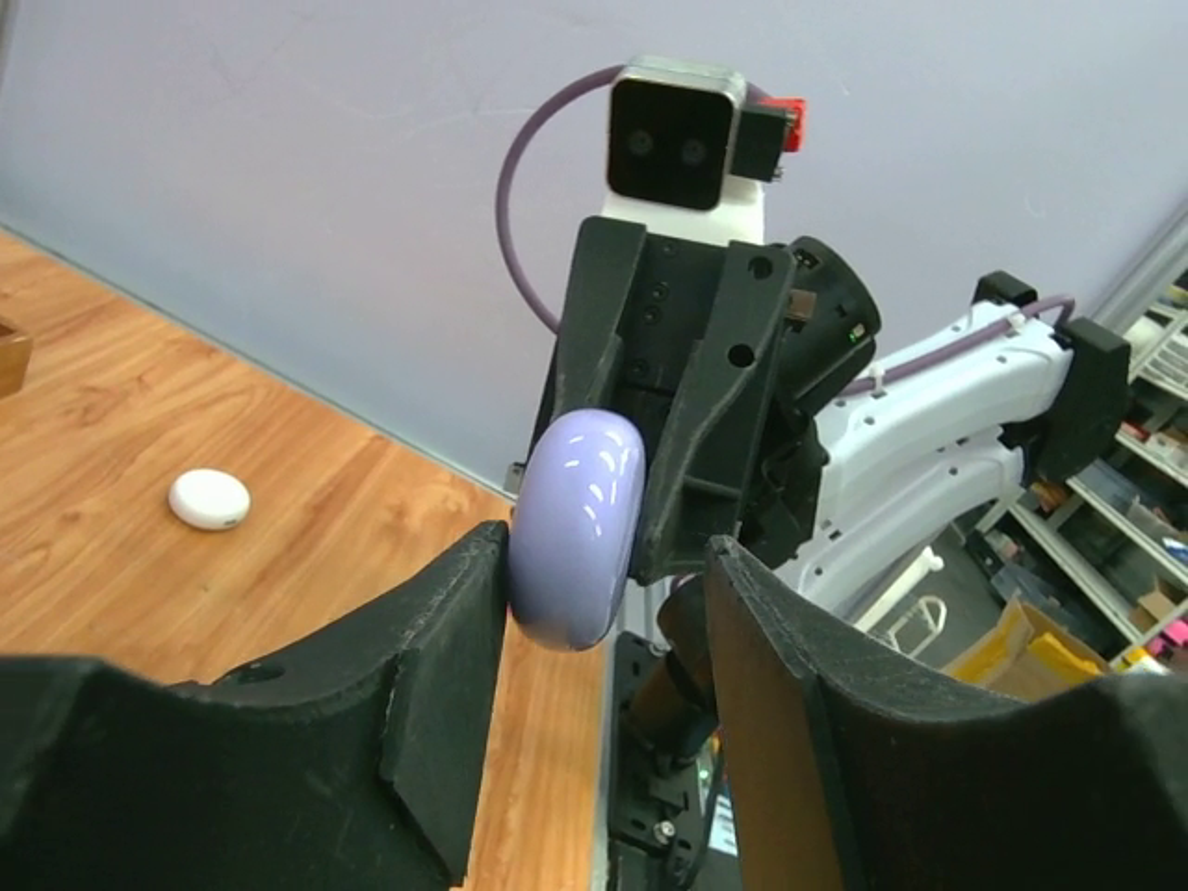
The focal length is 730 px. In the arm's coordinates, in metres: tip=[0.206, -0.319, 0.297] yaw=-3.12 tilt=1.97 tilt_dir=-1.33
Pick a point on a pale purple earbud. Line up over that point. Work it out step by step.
Pale purple earbud: pixel (580, 500)
Spot straight below the gripper: (601, 542)
Gap right in the image ≈ -0.012 m
Gap up in the image ≈ -0.016 m (measured in the arm's xy plane; from this camera angle, the point appears above the landing spot)
Image right, in the arm's axes = (cos(yaw), sin(yaw)) = (cos(-3.12), sin(-3.12)) = (-1.000, -0.022)
Image up, in the arm's axes = (-sin(yaw), cos(yaw)) = (0.022, -1.000)
Move = gap right * image right + gap up * image up = -0.012 * (-1.000, -0.022) + (-0.016) * (0.022, -1.000) = (0.012, 0.016) m
New position = tip + move = (0.206, -0.319) + (0.012, 0.016) = (0.218, -0.303) m
Distance to move = sqrt(0.012^2 + 0.016^2) = 0.02000 m
Already lined up (within 0.02 m)? 0.02000 >= 0.02, so no
